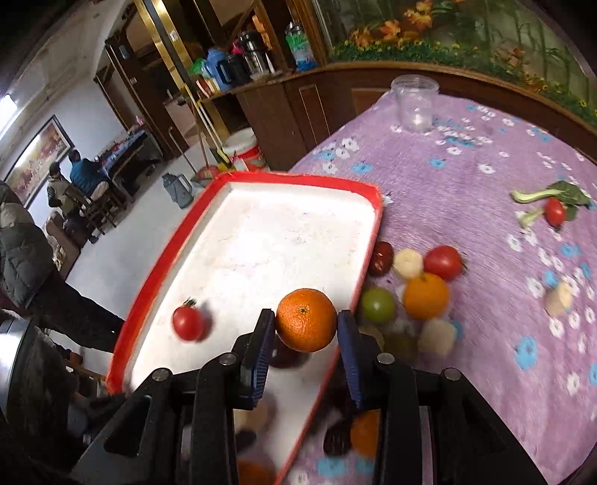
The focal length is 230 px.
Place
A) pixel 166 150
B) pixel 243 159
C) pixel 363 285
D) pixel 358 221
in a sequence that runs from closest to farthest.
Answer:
1. pixel 363 285
2. pixel 358 221
3. pixel 243 159
4. pixel 166 150

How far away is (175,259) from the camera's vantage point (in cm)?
23.4

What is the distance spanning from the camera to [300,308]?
0.118 metres

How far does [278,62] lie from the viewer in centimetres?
105.9

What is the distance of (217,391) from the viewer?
0.199ft

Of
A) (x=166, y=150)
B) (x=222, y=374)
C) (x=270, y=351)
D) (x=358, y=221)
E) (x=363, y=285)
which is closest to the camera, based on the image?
(x=222, y=374)

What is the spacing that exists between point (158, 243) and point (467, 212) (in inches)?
82.66

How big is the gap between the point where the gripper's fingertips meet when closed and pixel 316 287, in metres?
0.065

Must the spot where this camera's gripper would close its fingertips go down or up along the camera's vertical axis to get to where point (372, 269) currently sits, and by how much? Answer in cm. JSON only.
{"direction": "up", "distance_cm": 2.6}

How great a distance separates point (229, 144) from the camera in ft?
5.385

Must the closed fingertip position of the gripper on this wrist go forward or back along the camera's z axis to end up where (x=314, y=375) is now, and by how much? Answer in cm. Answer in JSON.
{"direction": "forward", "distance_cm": 2.5}

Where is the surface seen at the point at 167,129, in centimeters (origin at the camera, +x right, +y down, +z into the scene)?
(-204.1, -188.6, 257.8)

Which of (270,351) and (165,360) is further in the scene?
(165,360)

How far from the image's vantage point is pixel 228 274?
0.221 metres

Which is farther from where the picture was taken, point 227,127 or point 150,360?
point 227,127

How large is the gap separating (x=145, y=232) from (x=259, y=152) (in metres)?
1.400

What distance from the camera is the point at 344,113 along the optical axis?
1.157 m

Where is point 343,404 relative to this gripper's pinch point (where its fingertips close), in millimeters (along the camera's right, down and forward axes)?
(26, 67, 6)

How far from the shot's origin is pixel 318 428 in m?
0.132

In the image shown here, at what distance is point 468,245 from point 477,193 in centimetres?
8.5

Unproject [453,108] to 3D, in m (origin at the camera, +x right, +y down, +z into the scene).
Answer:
(0.310, -0.309, 0.329)

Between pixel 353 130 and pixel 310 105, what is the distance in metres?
1.058

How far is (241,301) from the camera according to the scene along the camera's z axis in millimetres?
201

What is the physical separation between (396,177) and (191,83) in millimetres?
1915

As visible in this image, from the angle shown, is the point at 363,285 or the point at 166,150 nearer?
the point at 363,285

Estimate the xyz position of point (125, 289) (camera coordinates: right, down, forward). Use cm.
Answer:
(-154.6, 28.2, 152.6)

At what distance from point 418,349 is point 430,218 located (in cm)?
13.4
